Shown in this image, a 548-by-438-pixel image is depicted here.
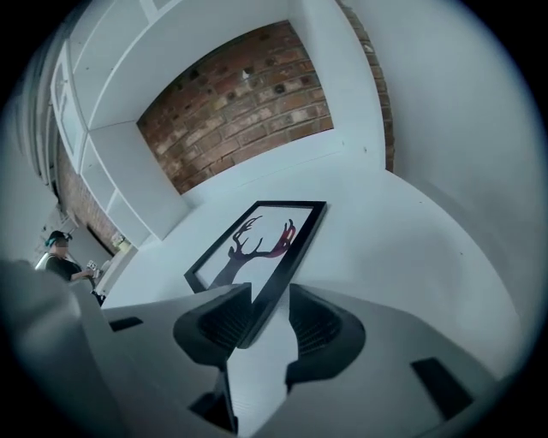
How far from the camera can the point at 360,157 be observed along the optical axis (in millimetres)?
273

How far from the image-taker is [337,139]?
35.6cm

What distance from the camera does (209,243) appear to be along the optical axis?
9.85 inches

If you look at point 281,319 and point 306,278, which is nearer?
point 281,319

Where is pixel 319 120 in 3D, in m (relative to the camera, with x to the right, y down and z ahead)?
(0.185, -0.388, 0.404)

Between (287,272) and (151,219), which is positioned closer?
(287,272)

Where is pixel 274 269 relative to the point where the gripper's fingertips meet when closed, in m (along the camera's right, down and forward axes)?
(0.010, 0.001, 0.031)

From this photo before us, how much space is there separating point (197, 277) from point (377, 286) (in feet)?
0.734

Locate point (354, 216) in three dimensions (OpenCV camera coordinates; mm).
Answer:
(113, -6, 159)

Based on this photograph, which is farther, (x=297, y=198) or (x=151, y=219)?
(x=151, y=219)

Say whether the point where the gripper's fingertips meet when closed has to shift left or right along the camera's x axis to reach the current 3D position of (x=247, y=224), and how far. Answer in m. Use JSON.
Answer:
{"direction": "left", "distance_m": 0.035}

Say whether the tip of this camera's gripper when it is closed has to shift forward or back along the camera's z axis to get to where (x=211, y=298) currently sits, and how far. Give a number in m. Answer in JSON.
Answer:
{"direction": "back", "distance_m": 0.030}

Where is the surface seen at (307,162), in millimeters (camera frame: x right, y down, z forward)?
(121, -198, 401)

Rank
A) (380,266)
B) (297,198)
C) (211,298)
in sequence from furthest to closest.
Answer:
(297,198)
(380,266)
(211,298)

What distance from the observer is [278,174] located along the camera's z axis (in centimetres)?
40.9

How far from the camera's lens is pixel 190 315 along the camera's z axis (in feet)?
0.167

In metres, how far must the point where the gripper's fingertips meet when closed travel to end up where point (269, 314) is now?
0.036

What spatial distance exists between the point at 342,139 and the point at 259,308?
0.469 metres

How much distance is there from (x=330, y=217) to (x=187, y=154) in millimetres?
647

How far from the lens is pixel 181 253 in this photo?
26.6 centimetres

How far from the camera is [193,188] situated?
51.9cm

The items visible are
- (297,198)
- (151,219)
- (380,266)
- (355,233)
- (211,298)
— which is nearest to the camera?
(211,298)

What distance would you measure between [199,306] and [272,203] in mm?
220

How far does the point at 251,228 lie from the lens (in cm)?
21.7

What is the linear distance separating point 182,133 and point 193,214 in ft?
1.225

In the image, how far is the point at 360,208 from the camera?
0.165 meters

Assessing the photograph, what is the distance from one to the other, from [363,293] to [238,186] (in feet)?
1.640
